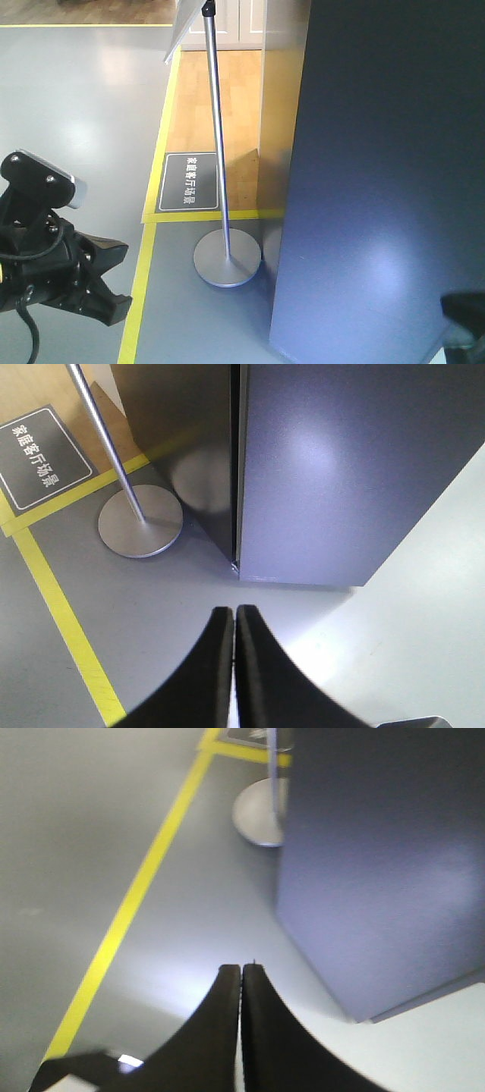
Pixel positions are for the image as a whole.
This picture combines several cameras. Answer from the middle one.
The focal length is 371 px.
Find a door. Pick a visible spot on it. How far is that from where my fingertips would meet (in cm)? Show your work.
Where the fingertips would meet: at (233, 623), depth: about 12.0 cm
Door: at (341, 463), depth: about 61.2 cm
Ahead = object depth - fingertip depth = 61.2 - 12.0 = 49.2 cm
Right of the fingertips: about 17.9 cm
Down from the fingertips: about -14.0 cm
Distance = sqrt(ahead^2 + right^2 + down^2) = sqrt(49.2^2 + 17.9^2 + (-14.0)^2) = 54.2 cm
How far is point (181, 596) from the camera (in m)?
1.119
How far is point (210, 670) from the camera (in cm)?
7.7
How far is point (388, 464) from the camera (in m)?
0.601
